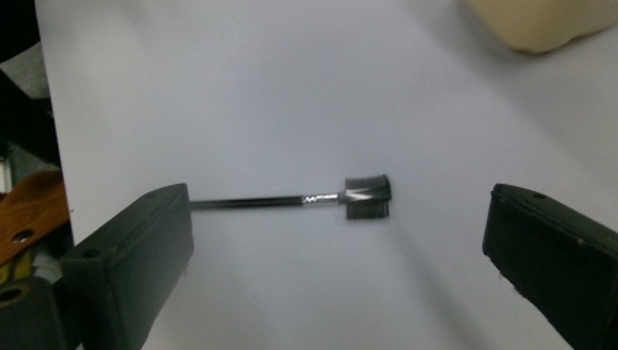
the surface at (x=198, y=274) depth from viewpoint ... 7 inches
d_depth(the surface at (x=118, y=60), the surface at (x=608, y=75)) ... 4 inches
the black brow brush at (x=306, y=199)–the surface at (x=198, y=274) distance ... 3 inches
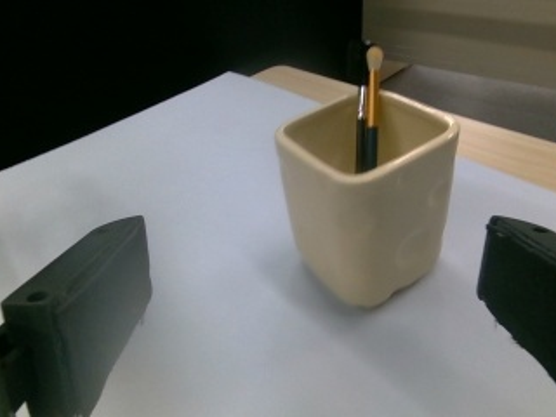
the cup at (x=365, y=204) depth from viewpoint ... 7 inches
d_depth(the surface at (x=218, y=47), the surface at (x=287, y=278)) ... 25 inches
the surface at (x=287, y=278)–the slim brush at (x=369, y=108) distance ... 5 inches
